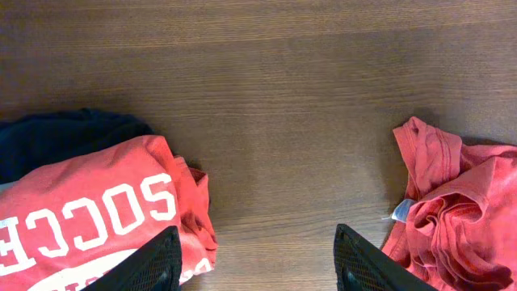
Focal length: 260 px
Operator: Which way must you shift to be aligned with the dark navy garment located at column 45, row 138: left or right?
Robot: Should be left.
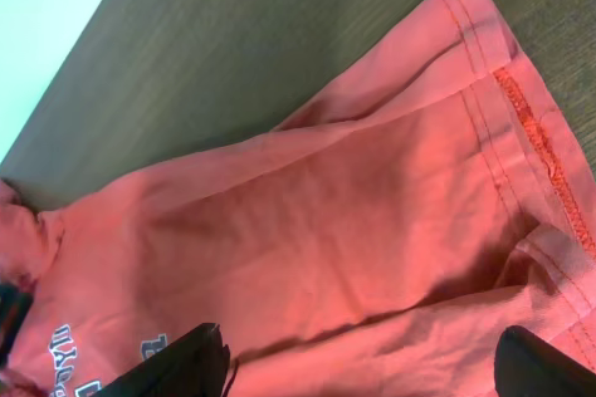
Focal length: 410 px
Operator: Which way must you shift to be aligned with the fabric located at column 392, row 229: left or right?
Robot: Should be right.
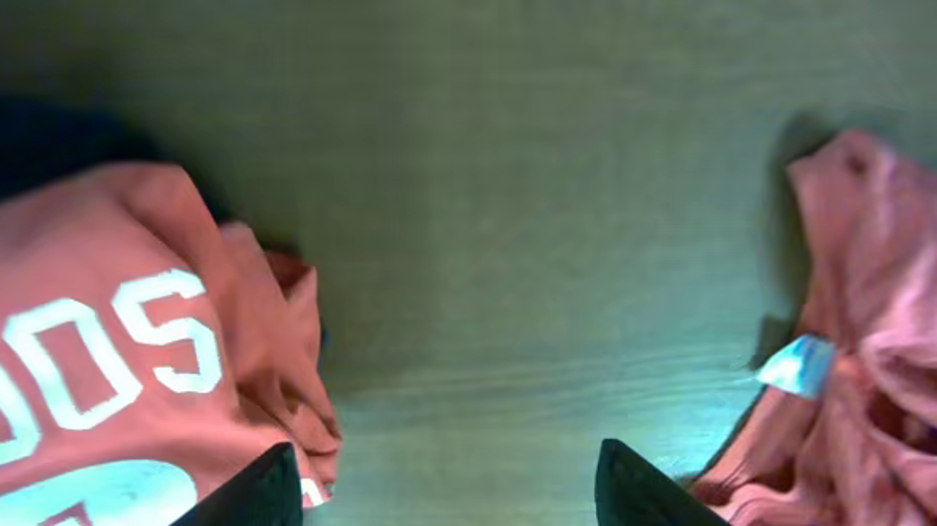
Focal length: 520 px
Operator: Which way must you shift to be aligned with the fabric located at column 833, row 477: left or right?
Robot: Should be right.
